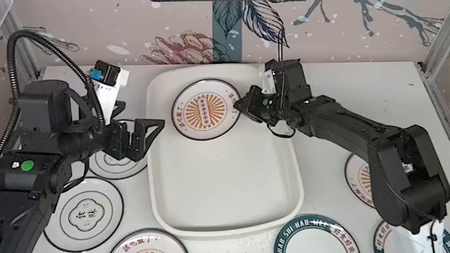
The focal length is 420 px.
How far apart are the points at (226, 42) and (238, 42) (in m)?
0.035
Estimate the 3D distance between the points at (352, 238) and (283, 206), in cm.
15.9
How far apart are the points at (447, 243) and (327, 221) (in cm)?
25.1
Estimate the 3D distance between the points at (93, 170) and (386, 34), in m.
0.883
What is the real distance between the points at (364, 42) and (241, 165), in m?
0.544
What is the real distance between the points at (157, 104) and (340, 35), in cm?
56.1
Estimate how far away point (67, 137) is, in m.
0.599
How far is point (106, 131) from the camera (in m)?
0.644
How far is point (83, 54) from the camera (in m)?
1.236
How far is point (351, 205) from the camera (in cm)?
96.0
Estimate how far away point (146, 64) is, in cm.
126.9
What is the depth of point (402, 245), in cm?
62.0
